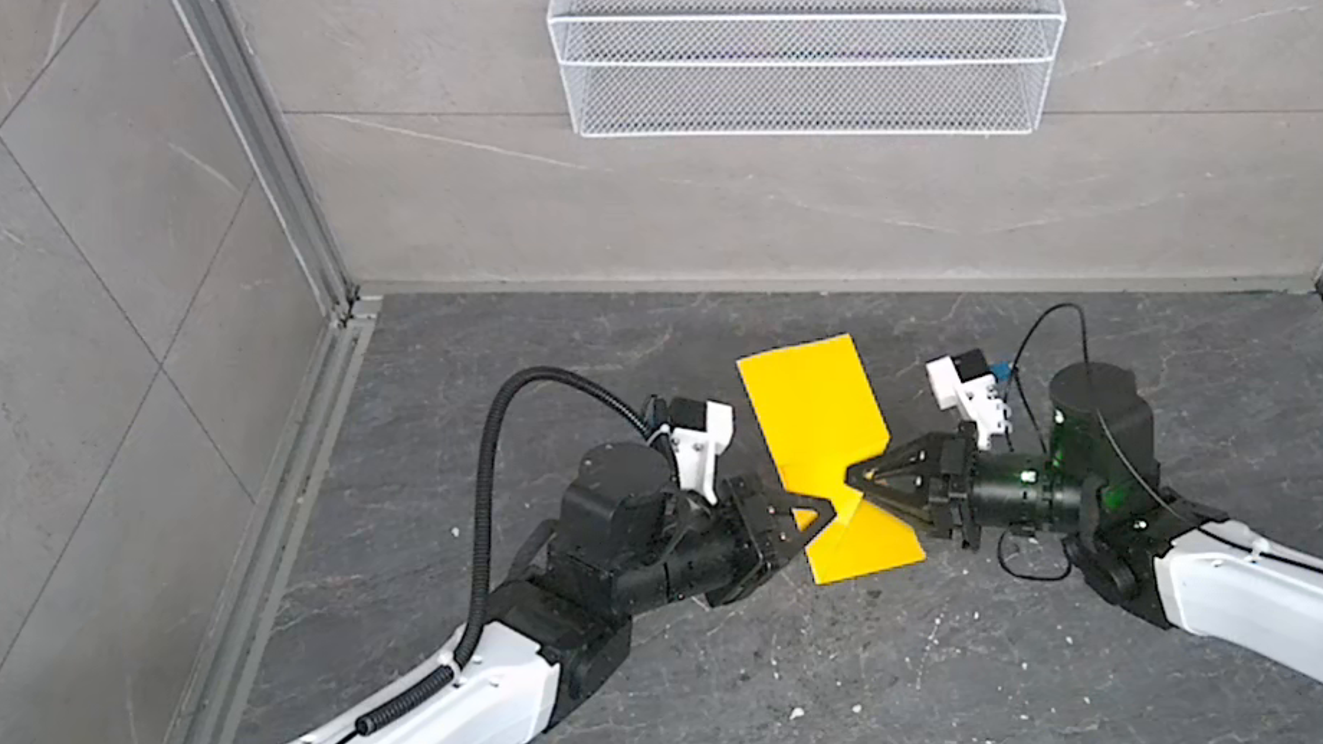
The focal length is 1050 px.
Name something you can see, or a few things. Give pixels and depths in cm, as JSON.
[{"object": "white wire mesh basket", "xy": [941, 52], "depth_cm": 90.4}]
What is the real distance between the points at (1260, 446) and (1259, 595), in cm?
55.9
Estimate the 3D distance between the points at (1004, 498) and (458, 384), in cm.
65.9
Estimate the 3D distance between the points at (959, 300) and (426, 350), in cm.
61.5
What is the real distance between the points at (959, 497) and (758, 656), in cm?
30.3
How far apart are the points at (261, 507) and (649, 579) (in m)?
0.624
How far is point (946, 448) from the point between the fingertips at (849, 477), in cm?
9.8
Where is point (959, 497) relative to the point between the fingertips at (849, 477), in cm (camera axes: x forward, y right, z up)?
-8.3, 7.3, -0.6
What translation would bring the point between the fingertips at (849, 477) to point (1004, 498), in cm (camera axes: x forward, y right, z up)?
-6.3, 10.8, -1.0
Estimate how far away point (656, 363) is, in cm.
116.9
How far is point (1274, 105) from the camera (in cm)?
109.3
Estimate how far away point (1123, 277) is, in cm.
128.0
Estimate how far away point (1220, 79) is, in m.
1.068
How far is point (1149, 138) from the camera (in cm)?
111.6
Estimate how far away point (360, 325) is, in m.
1.229
